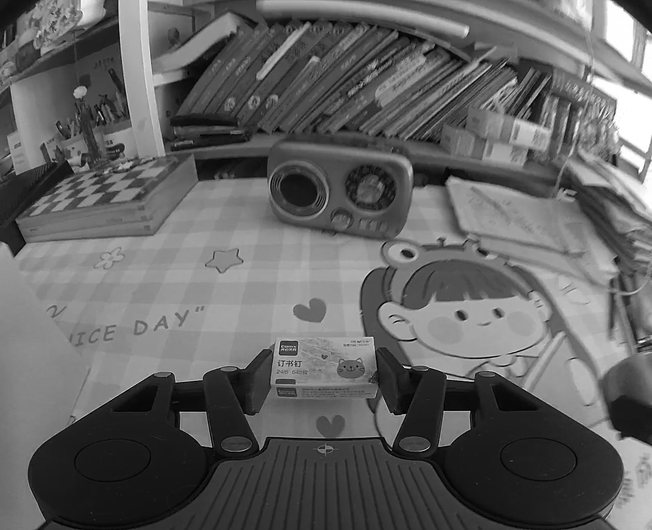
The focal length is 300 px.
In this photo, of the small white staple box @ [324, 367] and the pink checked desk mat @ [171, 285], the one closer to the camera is the small white staple box.
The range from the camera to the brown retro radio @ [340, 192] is 266 millimeters.
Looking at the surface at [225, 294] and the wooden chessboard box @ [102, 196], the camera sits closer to the surface at [225, 294].
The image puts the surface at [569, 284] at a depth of 254 millimeters.
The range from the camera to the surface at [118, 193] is 282 millimeters.
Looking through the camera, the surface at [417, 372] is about 103 millimeters away.
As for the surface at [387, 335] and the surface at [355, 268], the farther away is the surface at [355, 268].
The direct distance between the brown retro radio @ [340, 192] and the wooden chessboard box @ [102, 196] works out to 283 millimeters.
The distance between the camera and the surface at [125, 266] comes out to 257 millimeters.
